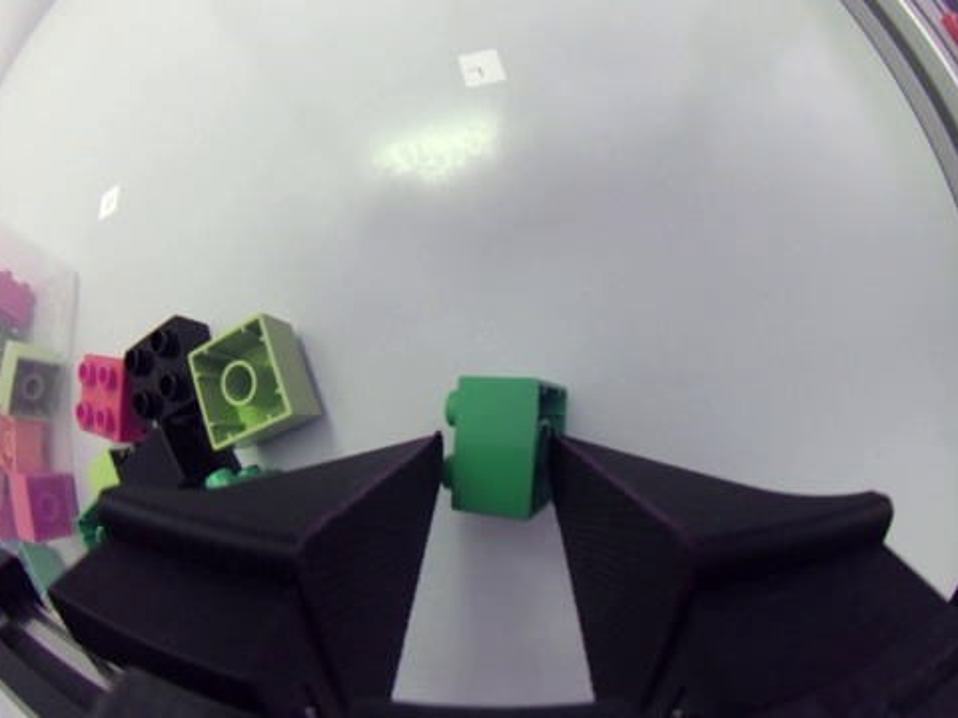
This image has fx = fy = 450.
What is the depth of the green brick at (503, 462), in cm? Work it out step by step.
True size ≈ 3.2 cm
Edges: (501, 516), (507, 377)
Size in pixels = √((507 - 501)² + (516 - 377)²) = 139 px
Depth = focal length × true size / size in pixels = 450 × 3.2 / 139 = 10.4 cm
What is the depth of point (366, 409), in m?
0.134
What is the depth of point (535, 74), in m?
0.152
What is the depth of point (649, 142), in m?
0.143
